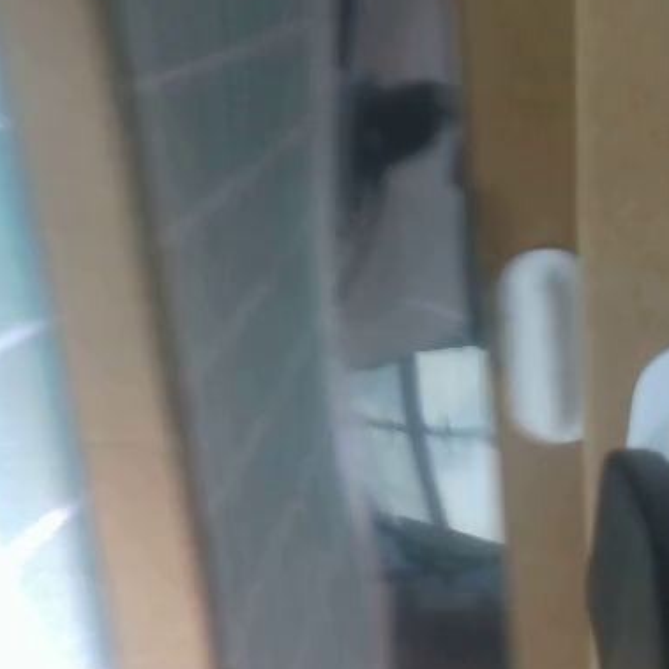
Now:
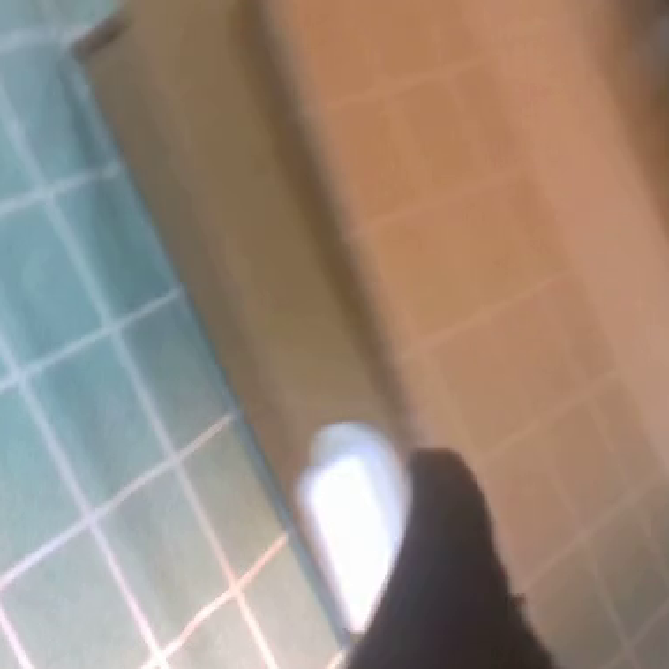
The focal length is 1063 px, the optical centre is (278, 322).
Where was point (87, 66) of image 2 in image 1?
out of view
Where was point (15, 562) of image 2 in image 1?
out of view
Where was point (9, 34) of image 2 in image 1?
out of view
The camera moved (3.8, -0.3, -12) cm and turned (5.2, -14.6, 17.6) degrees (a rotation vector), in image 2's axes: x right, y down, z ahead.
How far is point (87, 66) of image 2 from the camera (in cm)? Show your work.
In image 1: out of view, so can't triangulate
Depth ~ 36.0 cm
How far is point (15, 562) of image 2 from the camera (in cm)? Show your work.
In image 1: out of view, so can't triangulate
Depth ~ 31.6 cm
